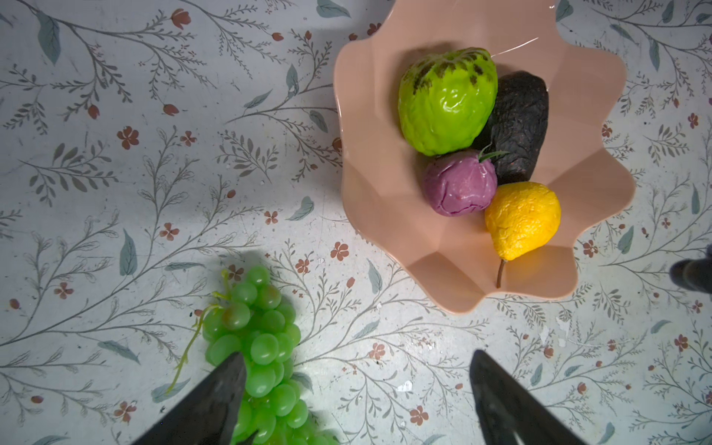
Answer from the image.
Query: The small purple fruit at (461,180) stays where it is. Does the salmon-pink fruit bowl at (441,247) need to move up or down in the image to get there?
Result: Up.
Query: Imagine sliding the small purple fruit at (461,180) to where the dark avocado at (515,128) is: how far left/right, up/down and forward/back does it go, by the camera's axes? (Unit: centimeters)
Result: Right: 4.7 centimeters, up: 4.0 centimeters, forward: 0.7 centimeters.
Query: Would the gripper's fingertips be short of the bumpy lime-green fruit at (448,84) after a 6 centimeters push forward? (yes/no)
Result: Yes.
Query: Down or up in the picture: which way must the bumpy lime-green fruit at (448,84) go to end up at the salmon-pink fruit bowl at (441,247)?
Result: Down.
Query: Looking across the image horizontally, which side of the gripper fingers is the bumpy lime-green fruit at (448,84) on?
Result: Right.
